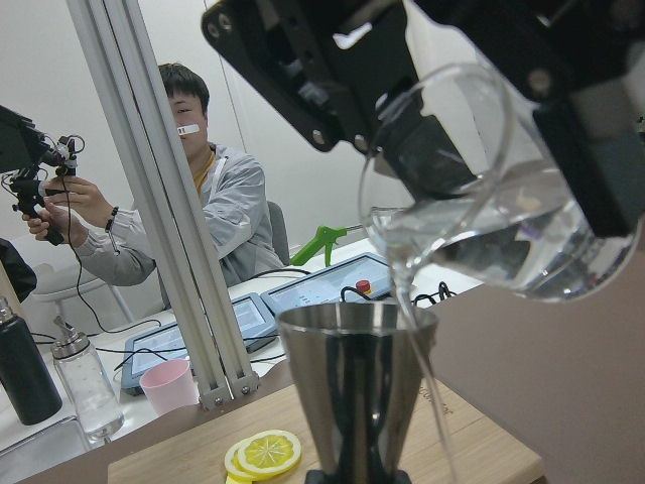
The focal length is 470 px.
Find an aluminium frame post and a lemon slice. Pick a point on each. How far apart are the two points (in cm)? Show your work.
Aluminium frame post: at (166, 202), depth ≈ 48.5 cm
Lemon slice: at (267, 452), depth ≈ 42.0 cm
Difference across the image ≈ 25.6 cm
Depth difference = 48.5 − 42.0 = 6.5 cm
Total distance = √(difference across the image² + depth difference²) = √(25.6² + 6.5²) = 26.4 cm
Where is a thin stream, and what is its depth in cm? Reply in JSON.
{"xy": [422, 368], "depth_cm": 13.0}
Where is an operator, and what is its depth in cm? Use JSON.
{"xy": [237, 212], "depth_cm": 127.9}
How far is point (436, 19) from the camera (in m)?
0.117
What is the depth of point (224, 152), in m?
1.401
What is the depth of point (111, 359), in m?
1.002
